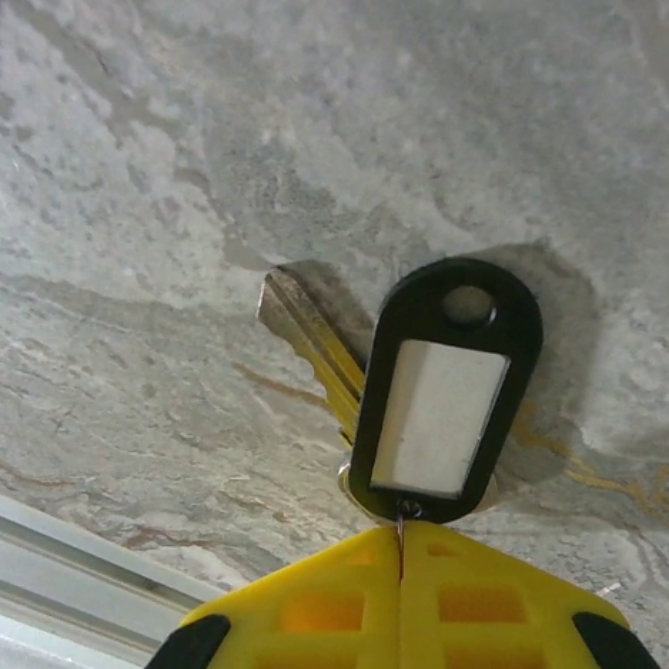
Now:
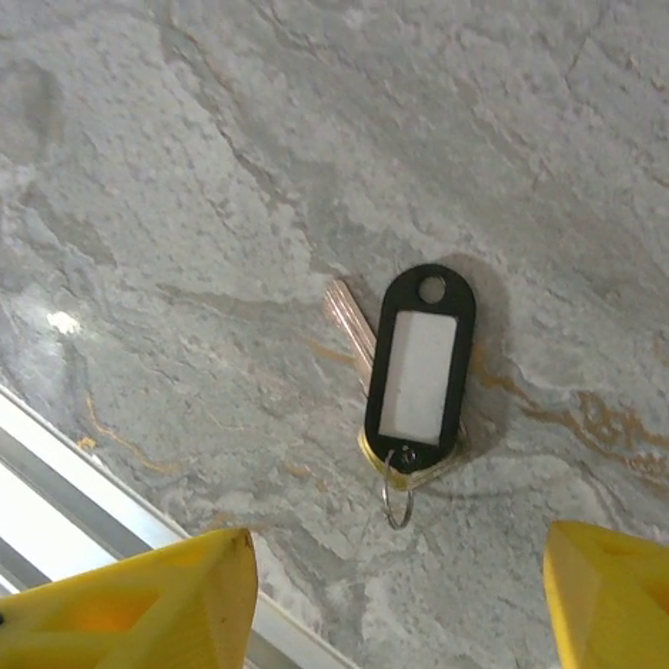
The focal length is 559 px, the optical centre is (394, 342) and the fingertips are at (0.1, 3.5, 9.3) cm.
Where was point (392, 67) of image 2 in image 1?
out of view
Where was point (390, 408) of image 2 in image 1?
[387, 457]
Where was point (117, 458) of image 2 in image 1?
out of view
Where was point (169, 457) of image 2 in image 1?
[50, 473]
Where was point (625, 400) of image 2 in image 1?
out of view
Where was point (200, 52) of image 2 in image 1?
out of view
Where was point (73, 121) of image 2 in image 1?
out of view
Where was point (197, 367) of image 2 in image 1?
[54, 380]
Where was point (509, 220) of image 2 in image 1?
[632, 220]
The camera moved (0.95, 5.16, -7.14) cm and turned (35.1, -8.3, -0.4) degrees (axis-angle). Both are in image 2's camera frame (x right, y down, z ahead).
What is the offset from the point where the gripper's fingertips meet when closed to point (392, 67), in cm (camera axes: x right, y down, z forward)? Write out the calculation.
Match in image 1: out of view, so can't triangulate
Depth by eye ≈ 13.2 cm
Right of the camera = (x - centre x) × depth / focal length = (392 - 394) × 13.2 / 559 = 0.0 cm
Down from the camera = (y - centre y) × depth / focal length = (67 - 342) × 13.2 / 559 = -6.5 cm
From the fingertips = (right, down, depth) - fingertips = (0.0, -6.5, 13.2) - (0.1, 3.5, 9.3) = (-0.1, -10.0, 3.9) cm
Would the fingertips close on that exact spot? no
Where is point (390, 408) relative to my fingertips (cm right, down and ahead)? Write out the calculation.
Match in image 1: (387, 457)
Lens distortion: small
Corrected for the turn = (387, 457) rotated by (-35.1, 8.3, 0.4) degrees = (484, 941)
Parallax in y = 941 - 408 = 533 px
Pixels from centre = 941 - 342 = 599 px
Depth = (focal length × move down - pixels from centre × move ahead) / parallax = (559 × 5.16 - 599 × (-7.14)) / 533 = (2884.44 - (-4276.86)) / 533 = 7161.3 / 533 = 13.4 cm
Right of the camera = (x - centre x) × depth / focal length = (390 - 394) × 13.4 / 559 = -0.1 cm
Down from the camera = (y - centre y) × depth / focal length = (408 - 342) × 13.4 / 559 = 1.6 cm
From the fingertips = (right, down, depth) - fingertips = (-0.1, 1.6, 13.4) - (0.1, 3.5, 9.3) = (-0.2, -1.9, 4.1) cm
Would the fingertips close on that exact spot? no
